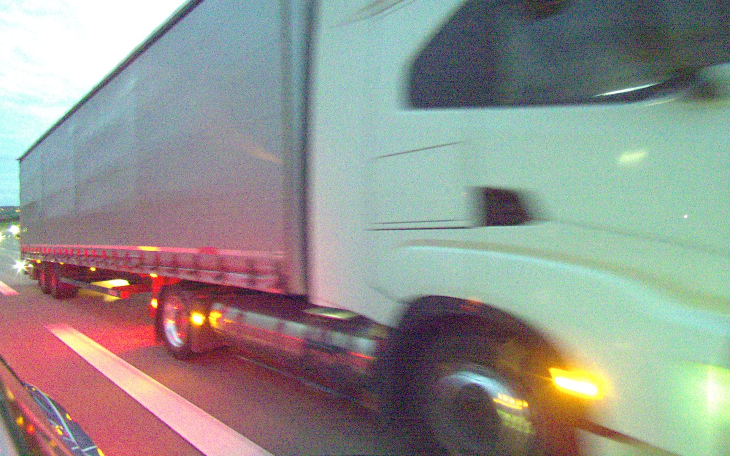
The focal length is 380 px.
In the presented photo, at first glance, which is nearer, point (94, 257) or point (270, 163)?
point (270, 163)

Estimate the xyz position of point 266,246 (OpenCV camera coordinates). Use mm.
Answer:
(-775, 162, 3173)

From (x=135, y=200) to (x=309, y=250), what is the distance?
3.47 metres

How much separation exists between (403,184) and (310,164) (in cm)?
89

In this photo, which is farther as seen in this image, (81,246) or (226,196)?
(81,246)

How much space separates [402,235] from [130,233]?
451 centimetres

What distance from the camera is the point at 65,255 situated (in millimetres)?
8060

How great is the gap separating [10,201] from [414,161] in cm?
1697

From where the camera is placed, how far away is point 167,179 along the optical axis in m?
4.45

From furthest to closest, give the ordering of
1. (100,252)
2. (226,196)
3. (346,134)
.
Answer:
(100,252) → (226,196) → (346,134)

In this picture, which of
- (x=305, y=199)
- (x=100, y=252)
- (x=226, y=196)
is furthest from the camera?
(x=100, y=252)

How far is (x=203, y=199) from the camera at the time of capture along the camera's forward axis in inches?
157

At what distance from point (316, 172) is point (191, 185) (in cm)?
194

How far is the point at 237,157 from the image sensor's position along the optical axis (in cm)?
354

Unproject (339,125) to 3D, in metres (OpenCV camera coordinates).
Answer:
(-0.13, -0.63, 2.45)

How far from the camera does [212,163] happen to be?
3.91 metres

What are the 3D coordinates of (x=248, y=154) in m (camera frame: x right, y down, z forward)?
(-1.02, -0.64, 3.49)

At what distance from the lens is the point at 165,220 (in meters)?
4.54

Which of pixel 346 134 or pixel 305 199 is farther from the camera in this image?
pixel 305 199

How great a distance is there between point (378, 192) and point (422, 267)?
559 mm

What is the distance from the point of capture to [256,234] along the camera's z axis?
11.1 feet

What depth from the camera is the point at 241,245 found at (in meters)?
3.46

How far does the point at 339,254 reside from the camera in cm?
274
